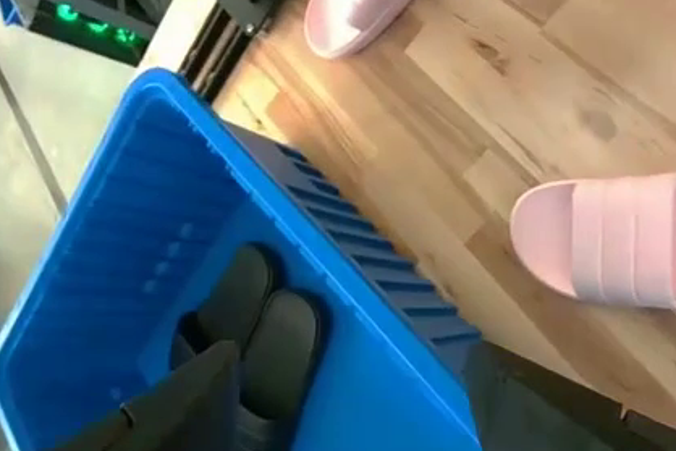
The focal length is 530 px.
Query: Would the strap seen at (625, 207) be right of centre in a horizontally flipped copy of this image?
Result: no
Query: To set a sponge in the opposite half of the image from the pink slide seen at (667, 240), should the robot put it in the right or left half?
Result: left
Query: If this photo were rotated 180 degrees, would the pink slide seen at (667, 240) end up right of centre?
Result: no
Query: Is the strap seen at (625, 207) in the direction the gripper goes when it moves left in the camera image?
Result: no
